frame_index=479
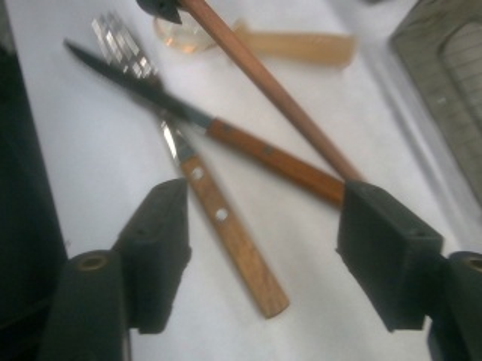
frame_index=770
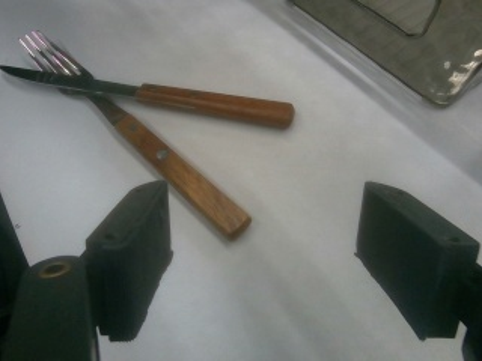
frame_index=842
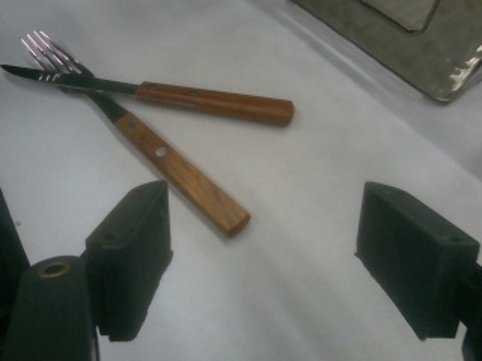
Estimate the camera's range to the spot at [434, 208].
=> 17.2 cm.
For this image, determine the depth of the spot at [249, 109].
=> 19.3 cm.
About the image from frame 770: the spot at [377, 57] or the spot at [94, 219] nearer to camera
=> The spot at [94, 219].
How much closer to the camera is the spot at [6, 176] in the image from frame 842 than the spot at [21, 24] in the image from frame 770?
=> 6.4 cm.
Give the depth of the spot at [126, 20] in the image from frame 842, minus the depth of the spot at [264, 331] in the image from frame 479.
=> 7.3 cm.
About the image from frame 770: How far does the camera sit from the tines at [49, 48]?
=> 23.4 cm.
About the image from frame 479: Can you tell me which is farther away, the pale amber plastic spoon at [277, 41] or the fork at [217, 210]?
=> The pale amber plastic spoon.
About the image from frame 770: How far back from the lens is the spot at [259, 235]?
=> 16.9 cm.
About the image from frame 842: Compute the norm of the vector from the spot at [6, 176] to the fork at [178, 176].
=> 10.6 cm.
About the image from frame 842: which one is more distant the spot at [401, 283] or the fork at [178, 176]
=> The fork at [178, 176].
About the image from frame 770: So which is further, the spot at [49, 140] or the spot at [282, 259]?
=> The spot at [49, 140].
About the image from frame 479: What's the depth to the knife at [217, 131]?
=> 19.2 cm.
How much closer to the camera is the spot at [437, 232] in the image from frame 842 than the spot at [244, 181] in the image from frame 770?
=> 11.4 cm.
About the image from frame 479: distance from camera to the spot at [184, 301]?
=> 17.8 cm.
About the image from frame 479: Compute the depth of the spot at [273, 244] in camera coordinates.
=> 19.1 cm.
